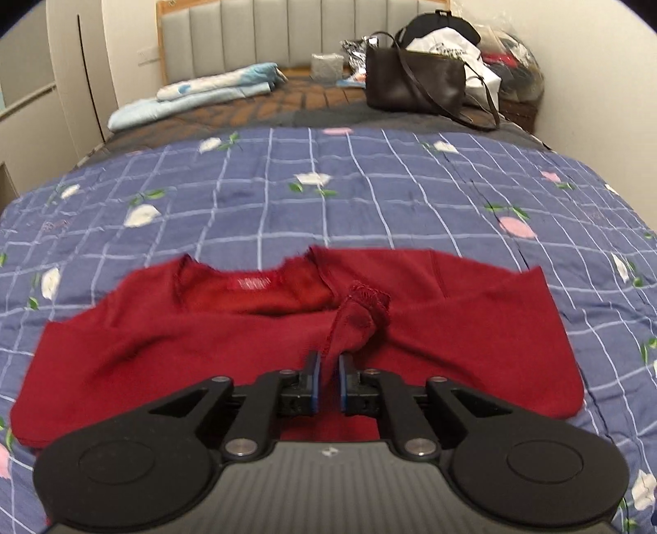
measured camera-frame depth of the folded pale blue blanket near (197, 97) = 82.5 centimetres
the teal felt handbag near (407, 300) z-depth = not in view
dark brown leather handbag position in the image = (415, 84)
